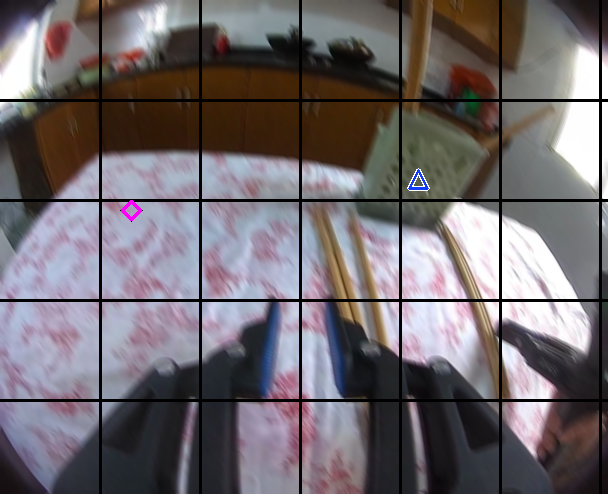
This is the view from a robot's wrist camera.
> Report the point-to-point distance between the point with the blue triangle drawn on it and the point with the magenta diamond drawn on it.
approx. 34 centimetres
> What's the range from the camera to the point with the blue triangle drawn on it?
approx. 24 centimetres
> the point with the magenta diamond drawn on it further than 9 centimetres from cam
yes
